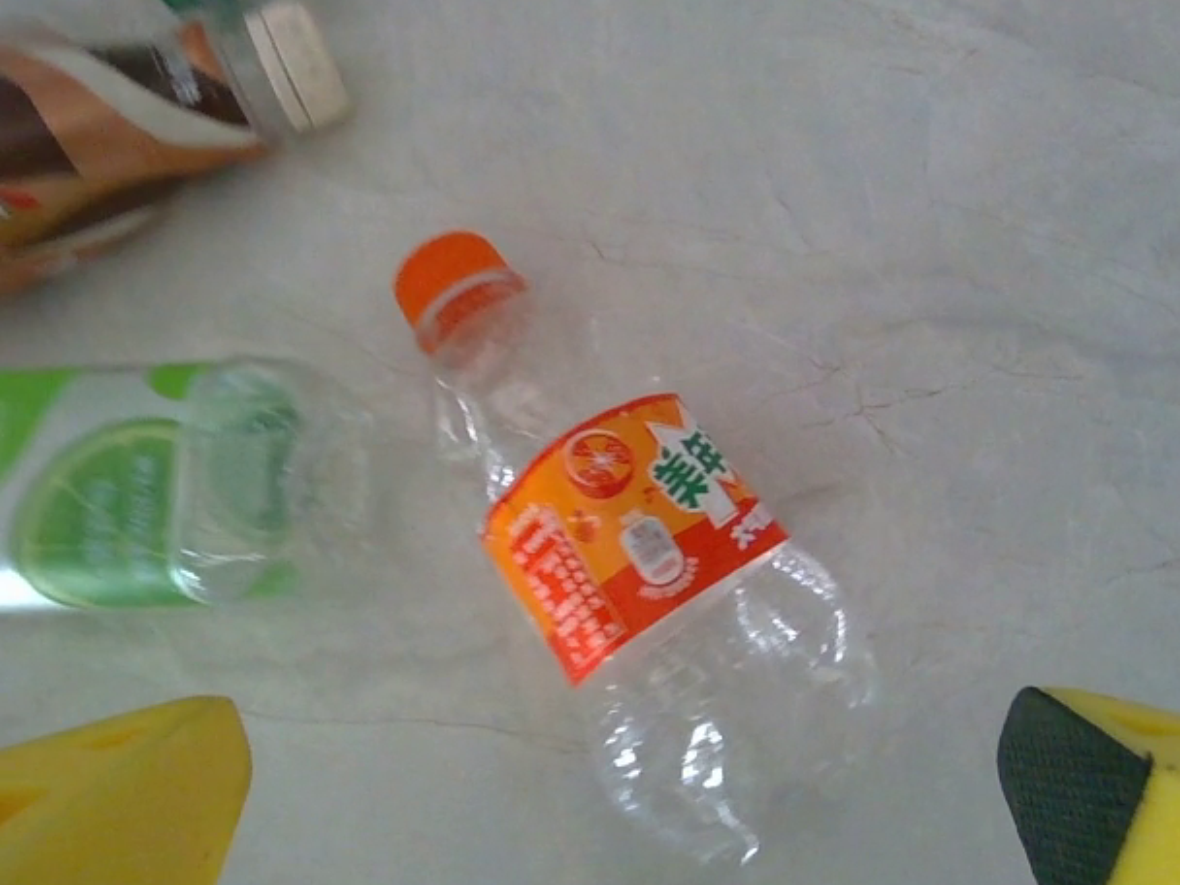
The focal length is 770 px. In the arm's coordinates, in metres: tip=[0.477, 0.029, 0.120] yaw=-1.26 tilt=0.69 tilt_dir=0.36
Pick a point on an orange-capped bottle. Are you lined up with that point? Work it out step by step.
Orange-capped bottle: at (641, 583)
Going straight down, the gripper lands at: (635, 695)
Gap right in the picture ≈ 0.001 m
Gap up in the picture ≈ 0.021 m
Picture right, in the arm's axes = (cos(yaw), sin(yaw)) = (cos(-1.26), sin(-1.26)) = (0.306, -0.952)
Picture up, in the arm's axes = (-sin(yaw), cos(yaw)) = (0.952, 0.306)
Move = gap right * picture right + gap up * picture up = 0.001 * (0.306, -0.952) + 0.021 * (0.952, 0.306) = (0.020, 0.005) m
Target = tip + move = (0.477, 0.029) + (0.020, 0.005) = (0.497, 0.034) m
Distance to move = sqrt(0.020^2 + 0.005^2) = 0.021 m
Lined up (within 0.02 m)? 0.021 >= 0.02, so no
